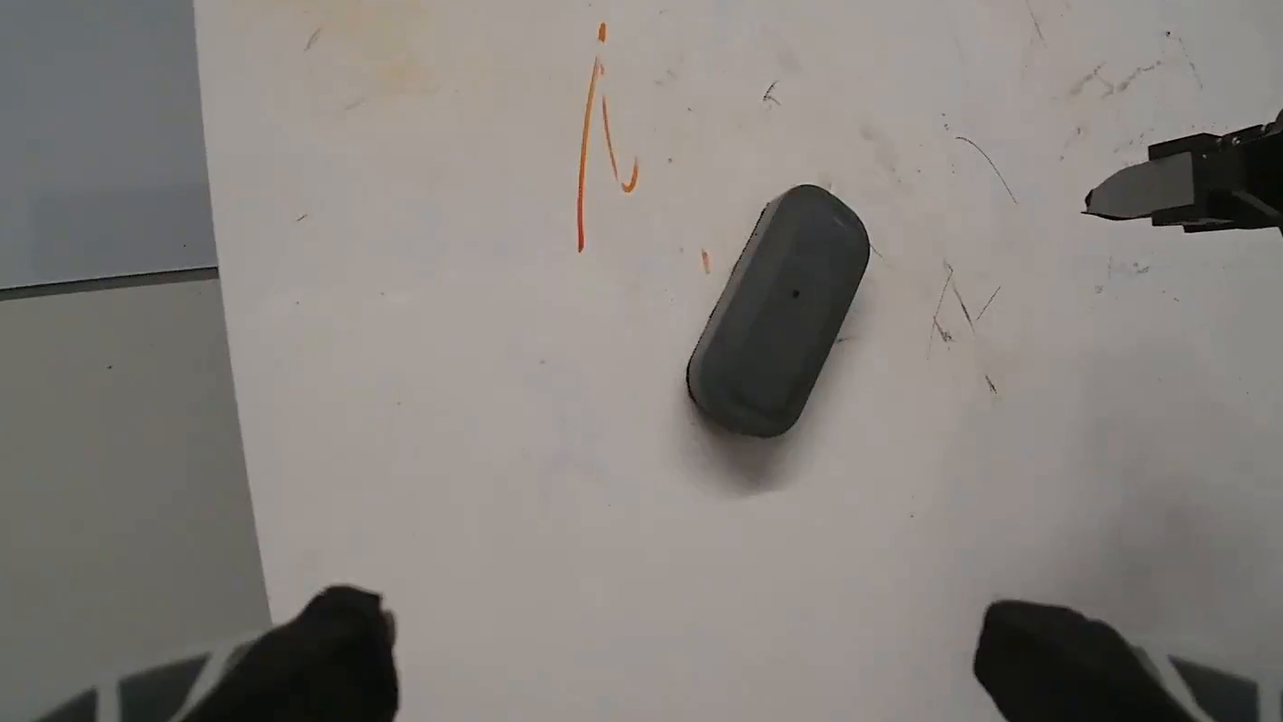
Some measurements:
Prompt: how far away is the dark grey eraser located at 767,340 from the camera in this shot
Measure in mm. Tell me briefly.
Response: The distance between the lens and the dark grey eraser located at 767,340 is 415 mm.

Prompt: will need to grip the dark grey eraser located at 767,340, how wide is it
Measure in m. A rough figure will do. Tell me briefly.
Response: The true width of the dark grey eraser located at 767,340 is 0.06 m.

